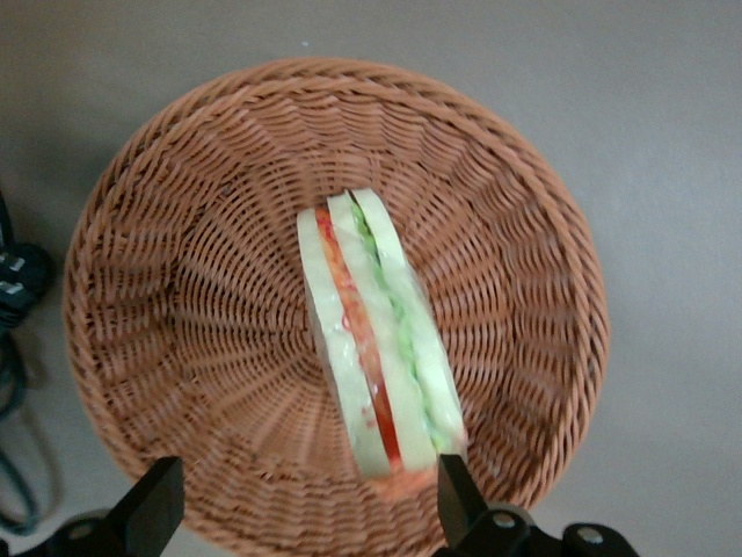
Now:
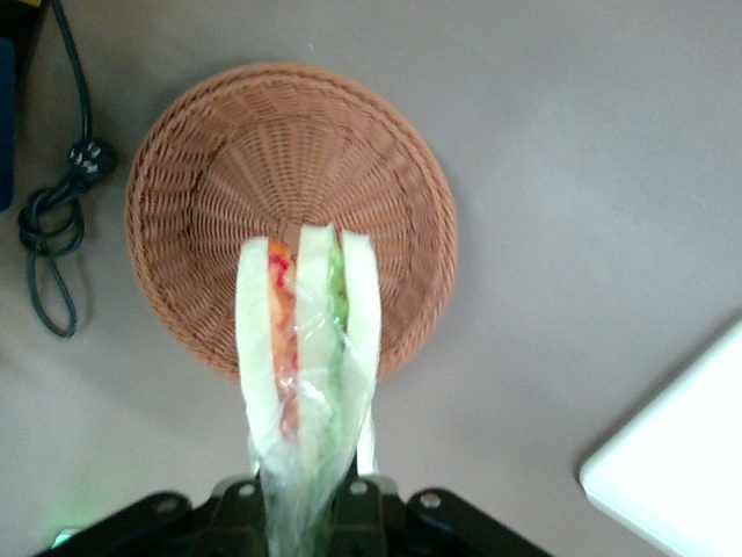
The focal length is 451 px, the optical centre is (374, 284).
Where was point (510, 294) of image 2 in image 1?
[672, 345]
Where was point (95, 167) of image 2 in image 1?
[19, 288]
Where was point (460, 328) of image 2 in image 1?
[604, 411]
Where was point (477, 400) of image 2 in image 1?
[648, 512]
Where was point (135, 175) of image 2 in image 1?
[72, 289]
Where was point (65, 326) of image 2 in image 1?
[22, 516]
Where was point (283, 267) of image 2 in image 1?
moved
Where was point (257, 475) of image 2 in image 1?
on the gripper
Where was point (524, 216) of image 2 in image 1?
[674, 225]
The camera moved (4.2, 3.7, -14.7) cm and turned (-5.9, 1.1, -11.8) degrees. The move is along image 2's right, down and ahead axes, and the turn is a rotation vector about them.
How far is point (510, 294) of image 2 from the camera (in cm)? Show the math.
Match in image 1: (672, 345)
Lens distortion: small
Without the rotation = (672, 345) rotated by (5.9, -1.1, 11.8) degrees = (642, 355)
Parallax in x = 642 - 510 = 132 px
Pixels from centre = 642 - 374 = 268 px
Depth = (focal length * move right - pixels from centre * move ahead) / parallax = (451 * 4.2 - 268 * (-14.7)) / 132 = (1894.2 - (-3939.6)) / 132 = 5833.8 / 132 = 44.2 cm
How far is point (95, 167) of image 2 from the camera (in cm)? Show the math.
Match in image 1: (19, 288)
Lens distortion: small
Without the rotation = (19, 288) rotated by (5.9, -1.1, 11.8) degrees = (12, 166)
Parallax in x = 12 - 95 = -83 px
Pixels from centre = 12 - 374 = -362 px
Depth = (focal length * move right - pixels from centre * move ahead) / parallax = (451 * 4.2 - (-362) * (-14.7)) / (-83) = (1894.2 - 5321.4) / (-83) = -3427.2 / (-83) = 41.3 cm
